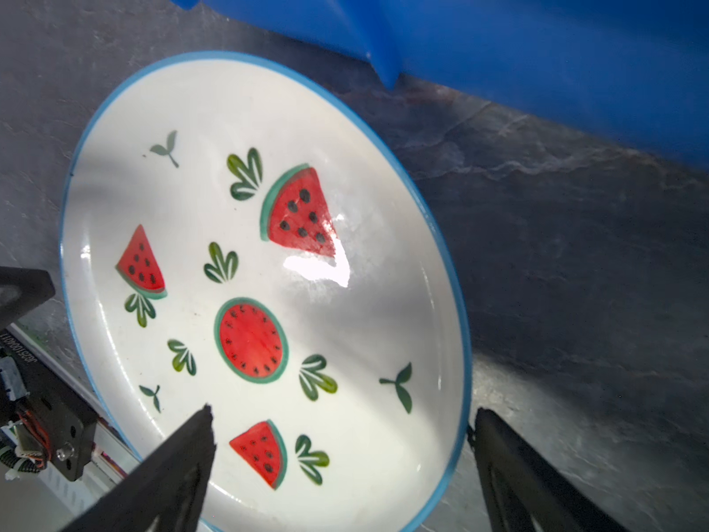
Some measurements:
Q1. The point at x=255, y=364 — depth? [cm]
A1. 13.9 centimeters.

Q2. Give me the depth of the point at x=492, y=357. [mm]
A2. 126 millimeters.

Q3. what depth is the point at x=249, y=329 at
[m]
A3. 0.136 meters.

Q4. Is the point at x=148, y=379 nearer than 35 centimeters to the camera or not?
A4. Yep.

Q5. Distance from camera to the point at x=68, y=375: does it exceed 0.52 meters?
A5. Nope.

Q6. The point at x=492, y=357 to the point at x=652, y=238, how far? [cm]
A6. 6.5 centimeters.

